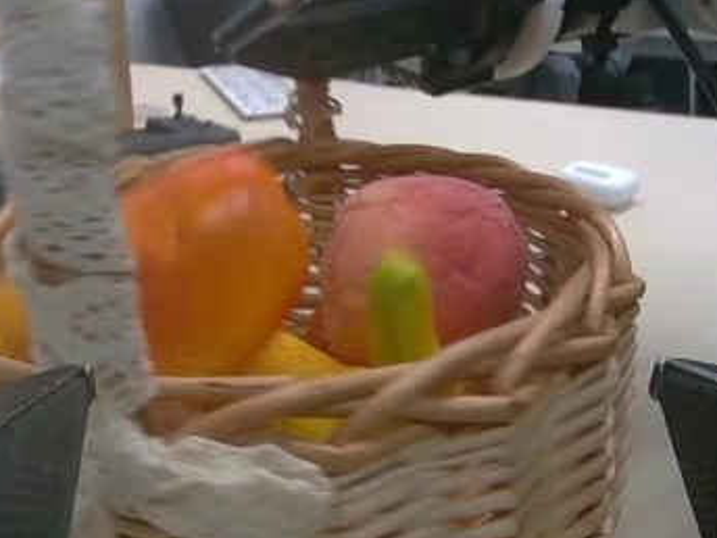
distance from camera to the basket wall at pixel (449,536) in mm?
162
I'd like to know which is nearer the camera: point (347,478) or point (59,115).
point (59,115)
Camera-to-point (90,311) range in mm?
127
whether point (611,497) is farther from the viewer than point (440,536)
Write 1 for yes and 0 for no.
1
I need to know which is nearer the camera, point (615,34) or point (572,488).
point (572,488)
